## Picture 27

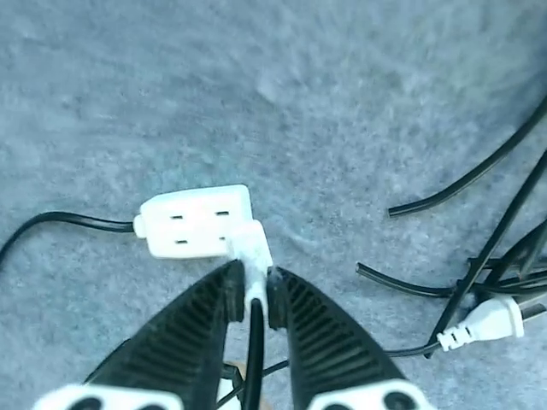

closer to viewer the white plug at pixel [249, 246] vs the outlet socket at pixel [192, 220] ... white plug
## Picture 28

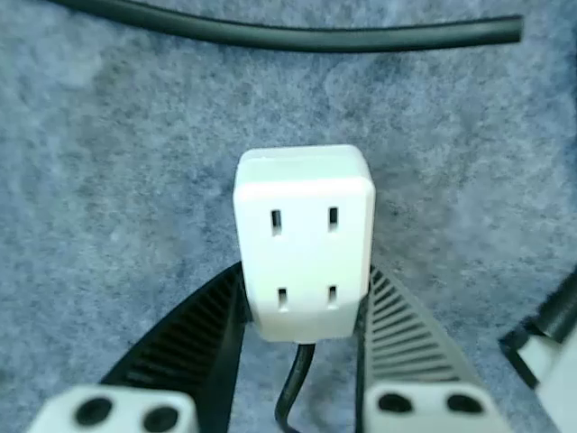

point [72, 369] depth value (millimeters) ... 159
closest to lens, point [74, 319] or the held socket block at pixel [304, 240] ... held socket block at pixel [304, 240]
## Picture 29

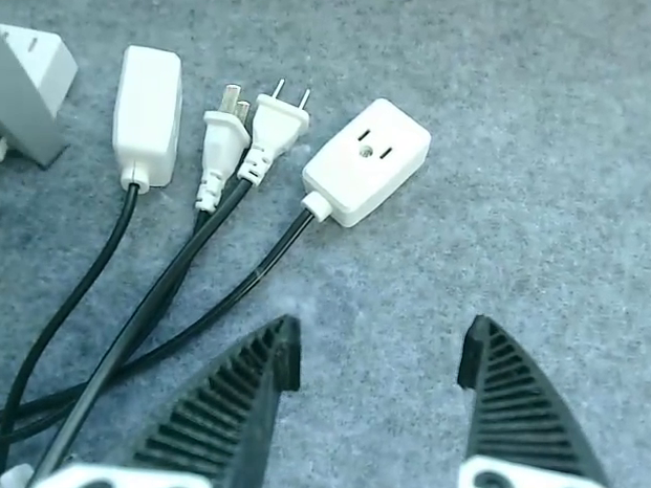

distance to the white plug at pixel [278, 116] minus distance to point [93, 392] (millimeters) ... 48
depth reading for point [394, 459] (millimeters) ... 158
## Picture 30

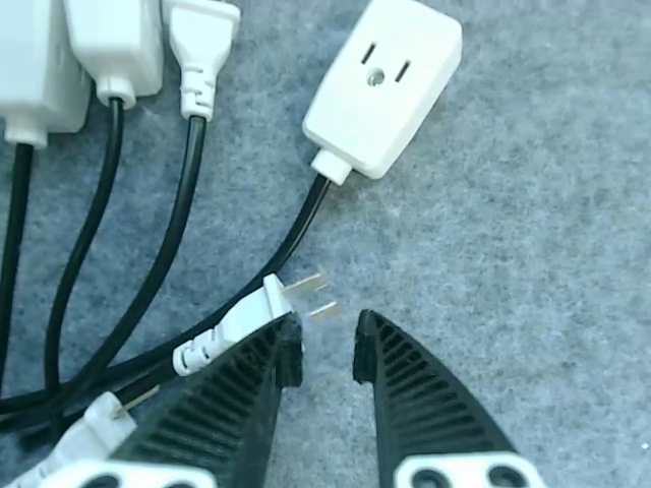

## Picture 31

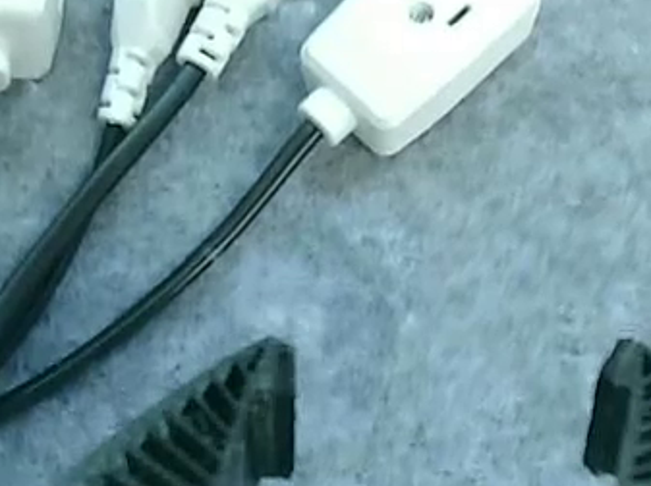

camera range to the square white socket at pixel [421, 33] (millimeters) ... 173
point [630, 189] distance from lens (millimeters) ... 186
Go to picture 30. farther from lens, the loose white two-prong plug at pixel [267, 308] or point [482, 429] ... loose white two-prong plug at pixel [267, 308]
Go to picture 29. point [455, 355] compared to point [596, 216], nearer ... point [455, 355]
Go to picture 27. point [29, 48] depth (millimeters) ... 189
